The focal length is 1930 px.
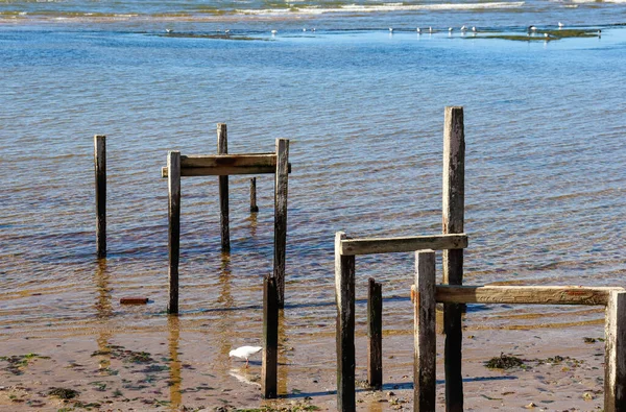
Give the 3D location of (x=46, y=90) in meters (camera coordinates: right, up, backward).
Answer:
(-7.83, 3.40, -56.56)

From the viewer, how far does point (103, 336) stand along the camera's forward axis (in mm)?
21375

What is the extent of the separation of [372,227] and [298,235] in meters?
1.22

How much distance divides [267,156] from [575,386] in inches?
286

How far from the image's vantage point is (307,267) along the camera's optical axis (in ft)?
87.6

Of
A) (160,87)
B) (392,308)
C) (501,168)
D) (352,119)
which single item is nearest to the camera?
(392,308)

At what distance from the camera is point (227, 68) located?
2790 inches

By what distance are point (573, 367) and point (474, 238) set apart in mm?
9709

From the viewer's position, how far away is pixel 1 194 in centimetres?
3362

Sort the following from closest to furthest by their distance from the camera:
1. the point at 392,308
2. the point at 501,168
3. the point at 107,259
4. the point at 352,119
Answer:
the point at 392,308 < the point at 107,259 < the point at 501,168 < the point at 352,119

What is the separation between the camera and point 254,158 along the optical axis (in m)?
24.5

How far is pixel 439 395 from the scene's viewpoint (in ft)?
59.3

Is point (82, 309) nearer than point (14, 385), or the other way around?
point (14, 385)

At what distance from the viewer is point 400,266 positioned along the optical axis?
26422 millimetres

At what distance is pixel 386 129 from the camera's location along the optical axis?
45.9m

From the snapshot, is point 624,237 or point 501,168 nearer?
point 624,237

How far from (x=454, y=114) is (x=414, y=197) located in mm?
12438

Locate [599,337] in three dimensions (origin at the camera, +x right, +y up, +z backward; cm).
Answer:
(314, -144, -2114)

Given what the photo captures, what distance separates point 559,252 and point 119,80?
118ft

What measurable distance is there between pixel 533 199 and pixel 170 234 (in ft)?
36.7

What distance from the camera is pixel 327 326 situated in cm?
2203

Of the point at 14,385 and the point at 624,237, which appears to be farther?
the point at 624,237

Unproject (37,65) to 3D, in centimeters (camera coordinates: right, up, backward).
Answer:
(-990, 505, -6912)
